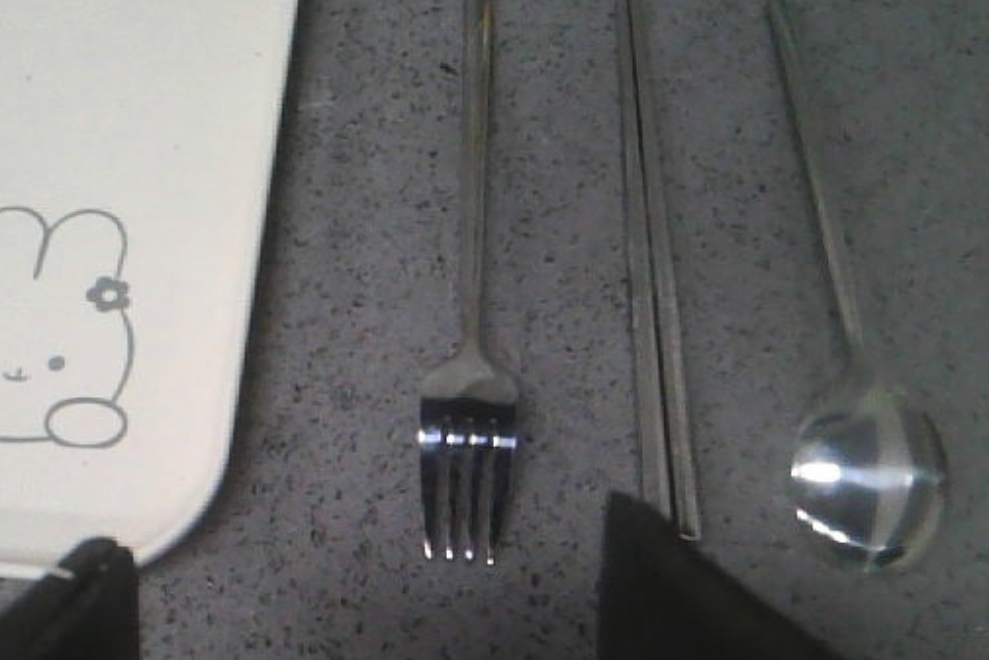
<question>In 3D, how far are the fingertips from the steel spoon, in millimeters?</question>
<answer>174</answer>
